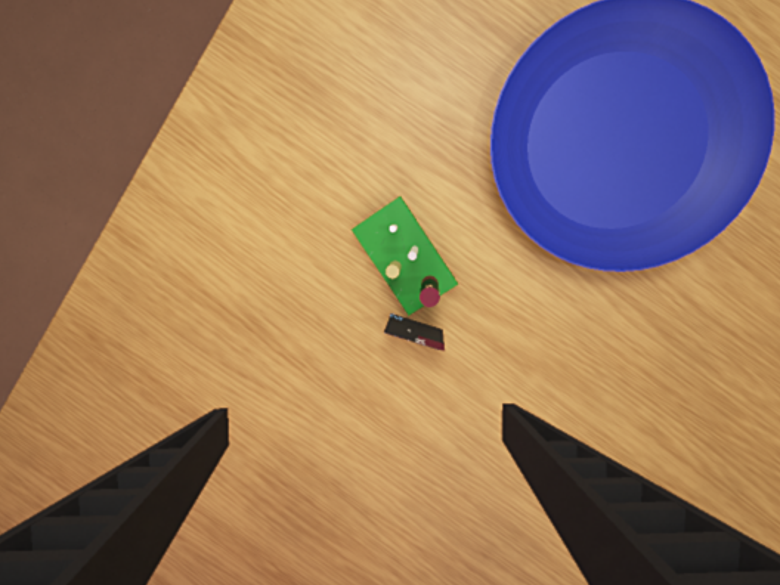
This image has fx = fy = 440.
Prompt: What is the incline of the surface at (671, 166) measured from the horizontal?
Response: 0 degrees

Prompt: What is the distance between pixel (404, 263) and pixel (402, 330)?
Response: 4.9 cm

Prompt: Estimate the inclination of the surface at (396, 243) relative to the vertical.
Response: 90 degrees

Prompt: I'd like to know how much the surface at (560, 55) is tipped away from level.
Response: 31 degrees

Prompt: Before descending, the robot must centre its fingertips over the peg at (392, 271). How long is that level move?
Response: 2.5 cm

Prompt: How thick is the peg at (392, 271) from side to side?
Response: 0.9 cm

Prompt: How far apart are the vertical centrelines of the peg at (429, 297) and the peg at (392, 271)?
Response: 2.8 cm

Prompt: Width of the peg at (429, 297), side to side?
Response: 1.3 cm

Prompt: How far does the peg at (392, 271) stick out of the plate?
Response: 2.4 cm

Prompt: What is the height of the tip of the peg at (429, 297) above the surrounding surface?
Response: 4.9 cm

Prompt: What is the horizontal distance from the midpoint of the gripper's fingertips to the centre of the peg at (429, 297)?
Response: 2.3 cm

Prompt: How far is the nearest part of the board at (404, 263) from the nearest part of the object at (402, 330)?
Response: 0.5 cm

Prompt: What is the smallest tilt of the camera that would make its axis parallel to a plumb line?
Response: 12 degrees

